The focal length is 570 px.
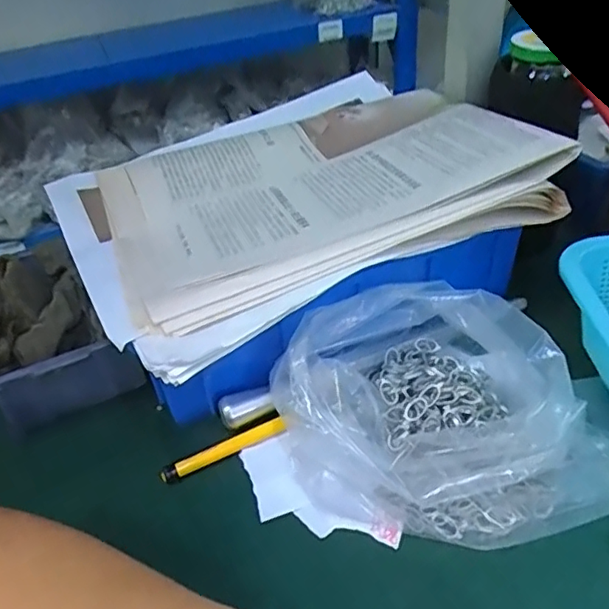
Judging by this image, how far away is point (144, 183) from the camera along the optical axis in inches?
16.10

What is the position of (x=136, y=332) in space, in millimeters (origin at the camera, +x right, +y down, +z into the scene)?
(-89, 15, 303)

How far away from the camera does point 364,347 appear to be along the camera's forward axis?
1.235 ft

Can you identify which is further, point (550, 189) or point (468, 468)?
point (550, 189)

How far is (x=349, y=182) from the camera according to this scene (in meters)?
0.38

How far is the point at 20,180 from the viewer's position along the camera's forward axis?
2.09 m

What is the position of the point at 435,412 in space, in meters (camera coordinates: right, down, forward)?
(0.075, 0.062, 0.327)

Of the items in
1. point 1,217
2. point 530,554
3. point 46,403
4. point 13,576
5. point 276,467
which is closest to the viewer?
point 13,576

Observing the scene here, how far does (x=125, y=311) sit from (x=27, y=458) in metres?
0.15

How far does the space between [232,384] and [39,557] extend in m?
0.15

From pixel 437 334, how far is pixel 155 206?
21.3 centimetres

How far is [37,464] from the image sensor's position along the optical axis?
393 millimetres

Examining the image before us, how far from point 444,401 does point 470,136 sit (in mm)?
176

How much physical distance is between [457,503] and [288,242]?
172mm

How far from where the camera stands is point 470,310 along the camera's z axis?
356 mm

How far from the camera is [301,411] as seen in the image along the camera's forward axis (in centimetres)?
30.4

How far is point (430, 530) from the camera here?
1.005 feet

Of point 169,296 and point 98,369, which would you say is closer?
point 169,296

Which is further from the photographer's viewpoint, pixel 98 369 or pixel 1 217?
pixel 1 217

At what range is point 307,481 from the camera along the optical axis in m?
0.33

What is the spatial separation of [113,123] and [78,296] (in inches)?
56.31

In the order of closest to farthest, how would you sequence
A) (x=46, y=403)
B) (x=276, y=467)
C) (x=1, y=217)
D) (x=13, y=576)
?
1. (x=13, y=576)
2. (x=276, y=467)
3. (x=46, y=403)
4. (x=1, y=217)

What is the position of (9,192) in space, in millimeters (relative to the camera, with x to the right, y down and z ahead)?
(-1115, -424, 2165)
